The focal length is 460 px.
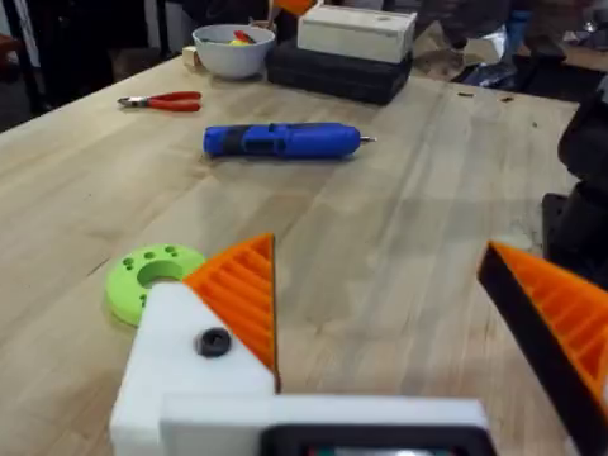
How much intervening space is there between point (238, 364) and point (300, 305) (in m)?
0.276

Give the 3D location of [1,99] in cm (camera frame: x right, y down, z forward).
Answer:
(-200.3, -85.3, 292.8)

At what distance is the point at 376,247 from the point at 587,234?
19.1 centimetres

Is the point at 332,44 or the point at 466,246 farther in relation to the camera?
the point at 332,44

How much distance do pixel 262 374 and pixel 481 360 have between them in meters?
0.296

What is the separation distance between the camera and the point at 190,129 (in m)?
0.671

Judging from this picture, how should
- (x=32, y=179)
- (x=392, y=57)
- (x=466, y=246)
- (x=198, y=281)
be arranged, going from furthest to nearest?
(x=392, y=57), (x=32, y=179), (x=466, y=246), (x=198, y=281)

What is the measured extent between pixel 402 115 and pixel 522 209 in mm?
280

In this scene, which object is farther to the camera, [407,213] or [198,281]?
[407,213]

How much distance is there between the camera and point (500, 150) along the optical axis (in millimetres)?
689

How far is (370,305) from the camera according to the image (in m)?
0.406

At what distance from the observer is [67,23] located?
223.6 centimetres

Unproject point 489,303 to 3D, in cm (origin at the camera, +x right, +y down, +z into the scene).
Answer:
(16.4, 6.7, 42.3)

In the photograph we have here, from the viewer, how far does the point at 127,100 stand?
72.3 cm

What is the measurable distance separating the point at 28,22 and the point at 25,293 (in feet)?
8.653

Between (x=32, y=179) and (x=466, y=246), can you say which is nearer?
(x=466, y=246)

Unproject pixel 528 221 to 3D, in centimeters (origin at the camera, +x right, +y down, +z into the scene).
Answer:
(25.2, -0.8, 53.9)

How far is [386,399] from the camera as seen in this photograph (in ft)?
0.347

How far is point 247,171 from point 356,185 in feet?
0.450

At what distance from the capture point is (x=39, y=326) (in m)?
0.353

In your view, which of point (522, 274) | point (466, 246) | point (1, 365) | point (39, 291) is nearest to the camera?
point (522, 274)

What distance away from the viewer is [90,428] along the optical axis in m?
0.290

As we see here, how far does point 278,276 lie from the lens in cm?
42.5
